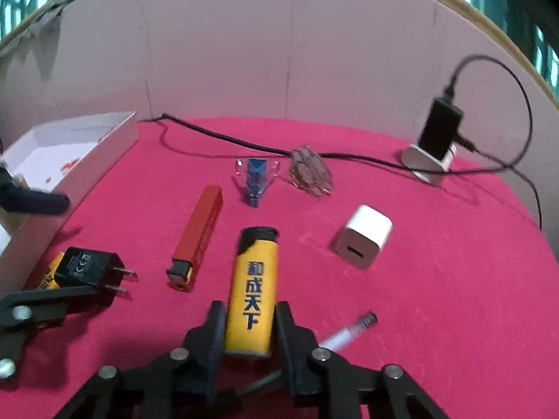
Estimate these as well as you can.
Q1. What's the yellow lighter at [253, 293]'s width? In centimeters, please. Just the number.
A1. 2.4

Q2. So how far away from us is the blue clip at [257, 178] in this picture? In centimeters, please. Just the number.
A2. 16.5

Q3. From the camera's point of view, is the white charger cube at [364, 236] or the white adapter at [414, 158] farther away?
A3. white adapter

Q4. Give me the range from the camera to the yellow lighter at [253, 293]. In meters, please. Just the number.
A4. 0.121

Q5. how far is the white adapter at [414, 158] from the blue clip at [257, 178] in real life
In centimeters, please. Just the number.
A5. 19.6

